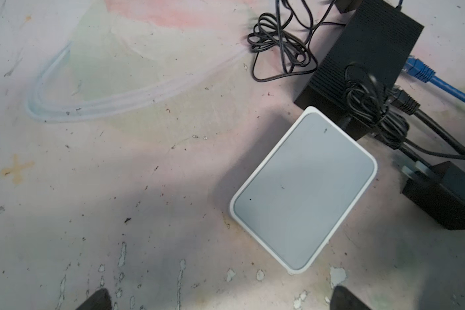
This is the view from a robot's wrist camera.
Prompt: What is the maximum extent of the white rounded plastic switch box?
Response: 10.4 centimeters

Prompt: How far does the camera sit from the white rounded plastic switch box?
Response: 16.5 centimeters

